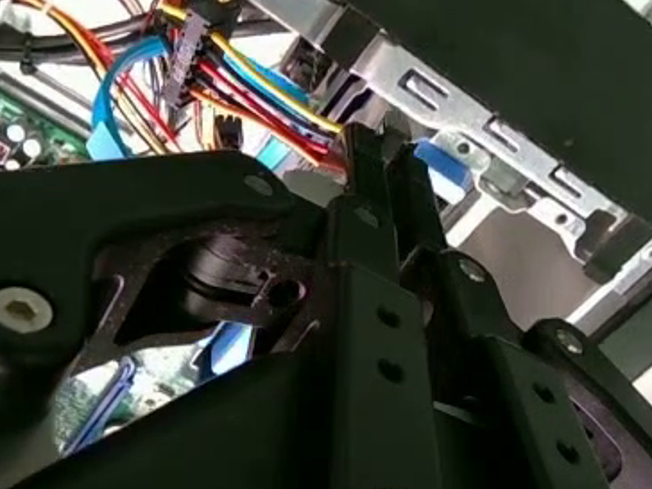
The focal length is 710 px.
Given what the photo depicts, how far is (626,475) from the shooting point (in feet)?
0.352

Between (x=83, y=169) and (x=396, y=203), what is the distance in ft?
0.237

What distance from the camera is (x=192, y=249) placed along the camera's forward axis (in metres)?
0.108

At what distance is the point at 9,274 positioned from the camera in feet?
0.240

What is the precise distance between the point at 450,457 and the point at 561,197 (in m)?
0.114

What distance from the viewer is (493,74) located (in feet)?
0.533

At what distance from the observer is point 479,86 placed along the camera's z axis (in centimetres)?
16.4

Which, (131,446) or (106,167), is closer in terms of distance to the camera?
(131,446)

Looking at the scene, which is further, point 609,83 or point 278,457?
point 609,83

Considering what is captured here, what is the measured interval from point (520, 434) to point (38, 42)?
258mm

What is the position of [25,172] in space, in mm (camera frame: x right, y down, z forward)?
(-37, -9, 88)

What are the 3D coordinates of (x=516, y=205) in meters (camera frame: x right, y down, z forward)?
(0.054, -0.011, 0.199)

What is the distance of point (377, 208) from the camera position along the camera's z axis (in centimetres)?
13.2

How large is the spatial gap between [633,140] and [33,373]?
150mm

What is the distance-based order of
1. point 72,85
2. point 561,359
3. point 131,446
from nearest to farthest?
point 131,446
point 561,359
point 72,85

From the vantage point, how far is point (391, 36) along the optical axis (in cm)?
16.0

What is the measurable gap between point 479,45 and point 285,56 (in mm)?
175

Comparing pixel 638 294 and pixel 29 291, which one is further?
pixel 638 294

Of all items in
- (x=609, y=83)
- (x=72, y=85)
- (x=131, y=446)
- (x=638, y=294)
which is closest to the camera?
(x=131, y=446)

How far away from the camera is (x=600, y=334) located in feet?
0.663

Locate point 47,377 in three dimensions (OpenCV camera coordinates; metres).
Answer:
(-0.027, 0.013, 0.069)

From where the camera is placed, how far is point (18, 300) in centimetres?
7.1

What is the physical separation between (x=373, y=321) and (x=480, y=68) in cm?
9.2
